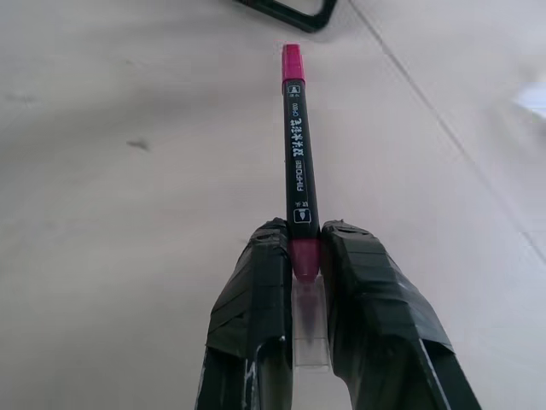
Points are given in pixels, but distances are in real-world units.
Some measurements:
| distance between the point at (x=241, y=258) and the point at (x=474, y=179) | 207 mm |
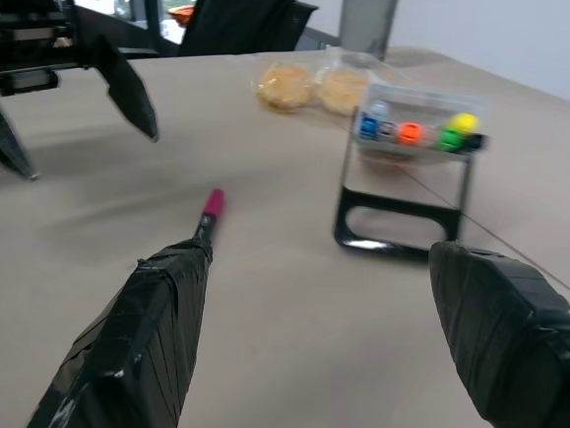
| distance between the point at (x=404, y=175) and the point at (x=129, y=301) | 307 mm |
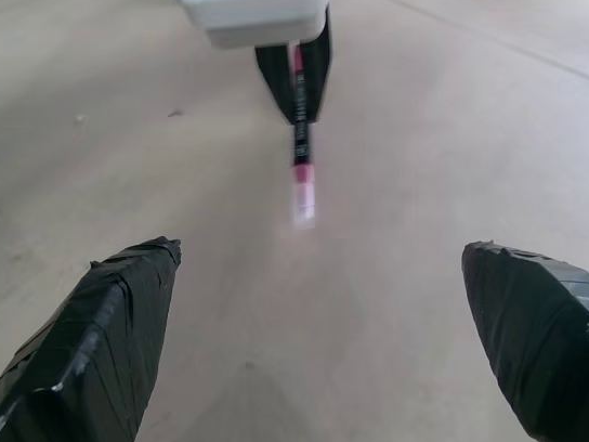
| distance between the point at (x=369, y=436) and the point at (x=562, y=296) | 98 mm |
